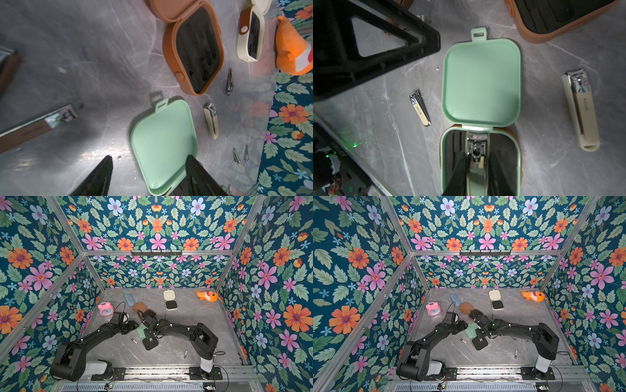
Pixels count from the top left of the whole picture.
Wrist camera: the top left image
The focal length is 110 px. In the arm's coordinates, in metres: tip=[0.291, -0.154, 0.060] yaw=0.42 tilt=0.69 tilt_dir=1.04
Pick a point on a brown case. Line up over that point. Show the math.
Brown case: pixel (172, 59)
Where the gripper would land: (130, 140)
Gap right in the image ≈ 0.053 m
Gap up in the image ≈ 0.095 m
Image right, in the arm's axes = (cos(yaw), sin(yaw)) = (cos(0.42), sin(0.42)) = (0.913, 0.408)
Image up, in the arm's axes = (-sin(yaw), cos(yaw)) = (-0.408, 0.913)
Move = gap right × image right + gap up × image up = 0.053 × (0.913, 0.408) + 0.095 × (-0.408, 0.913) = (0.010, 0.108) m
Target = tip + move = (0.291, -0.154) + (0.010, 0.108) = (0.301, -0.046) m
Length of the move = √(0.010² + 0.108²) = 0.108 m
Lined up to begin with (within 0.02 m)? 0.108 ≥ 0.02, so no
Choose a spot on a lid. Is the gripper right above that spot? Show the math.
Lid: pixel (162, 138)
Where the gripper would land: (130, 140)
Gap right in the image ≈ 0.052 m
Gap up in the image ≈ -0.011 m
Image right, in the arm's axes = (cos(yaw), sin(yaw)) = (cos(0.42), sin(0.42)) = (0.913, 0.408)
Image up, in the arm's axes = (-sin(yaw), cos(yaw)) = (-0.408, 0.913)
Move = gap right × image right + gap up × image up = 0.052 × (0.913, 0.408) + (-0.011) × (-0.408, 0.913) = (0.052, 0.011) m
Target = tip + move = (0.291, -0.154) + (0.052, 0.011) = (0.343, -0.143) m
Length of the move = √(0.052² + 0.011²) = 0.053 m
Lined up (within 0.02 m)? 0.053 ≥ 0.02, so no
